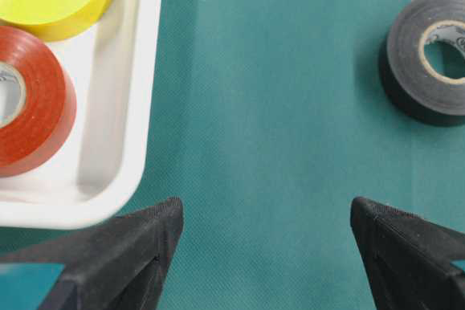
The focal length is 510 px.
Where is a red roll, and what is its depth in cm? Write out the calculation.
Pixel: (40, 128)
Edge pixels: (38, 38), (38, 165)
Span in pixels = 165 - 38 = 127 px
Physical span ≈ 6.4 cm
Distance from the camera = focal length * physical span / span in pixels = 510 * 6.4 / 127 = 25.7 cm
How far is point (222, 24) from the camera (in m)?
0.28
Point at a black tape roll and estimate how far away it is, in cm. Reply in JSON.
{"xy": [434, 98], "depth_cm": 26.1}
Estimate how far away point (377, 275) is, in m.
0.14
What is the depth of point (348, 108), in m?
0.28
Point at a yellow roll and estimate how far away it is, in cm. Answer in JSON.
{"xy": [54, 20], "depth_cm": 25.9}
